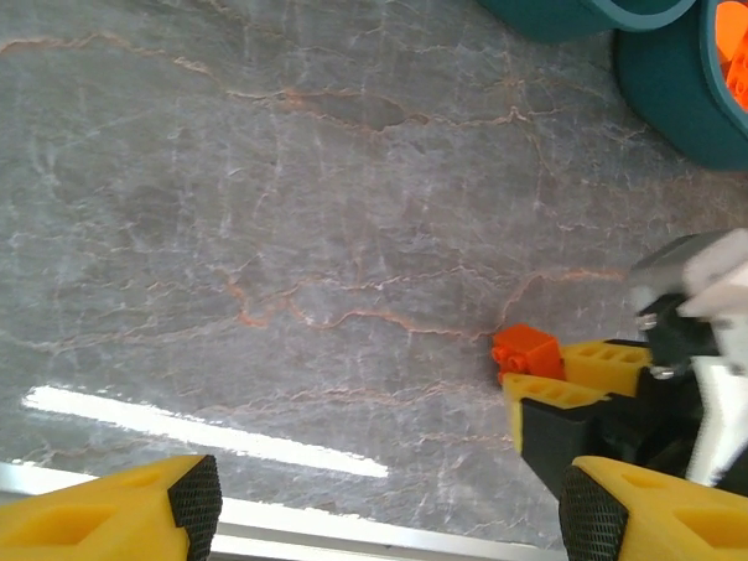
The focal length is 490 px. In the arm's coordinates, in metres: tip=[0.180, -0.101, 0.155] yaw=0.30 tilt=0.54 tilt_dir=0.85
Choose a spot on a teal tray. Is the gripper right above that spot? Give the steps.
Teal tray: pixel (551, 21)
Spot straight below the gripper: (247, 324)
Offset right in the image ≈ 0.145 m
Offset up in the image ≈ 0.138 m
Image right, in the arm's axes = (cos(yaw), sin(yaw)) = (cos(0.30), sin(0.30)) = (0.955, 0.296)
Image up, in the arm's axes = (-sin(yaw), cos(yaw)) = (-0.296, 0.955)
Move = offset right × image right + offset up × image up = 0.145 × (0.955, 0.296) + 0.138 × (-0.296, 0.955) = (0.098, 0.175) m
New position = tip + move = (0.180, -0.101) + (0.098, 0.175) = (0.278, 0.074) m
Length of the move = √(0.098² + 0.175²) = 0.201 m
Lined up (within 0.02 m)? 0.201 ≥ 0.02, so no
